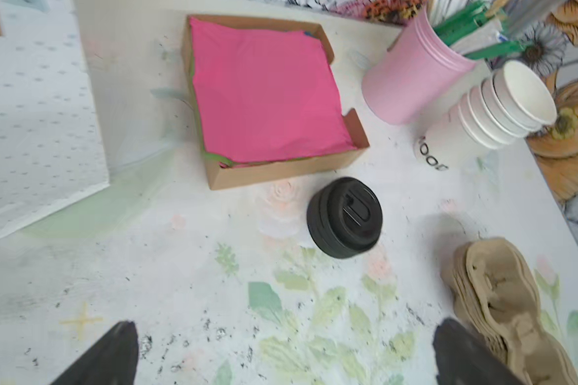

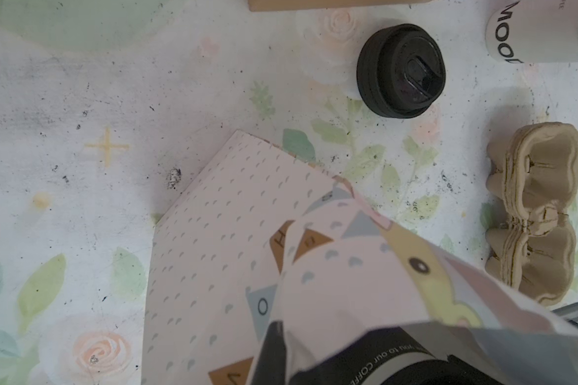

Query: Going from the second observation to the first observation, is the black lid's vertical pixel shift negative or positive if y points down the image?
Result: positive
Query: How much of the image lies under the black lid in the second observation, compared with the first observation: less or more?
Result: more
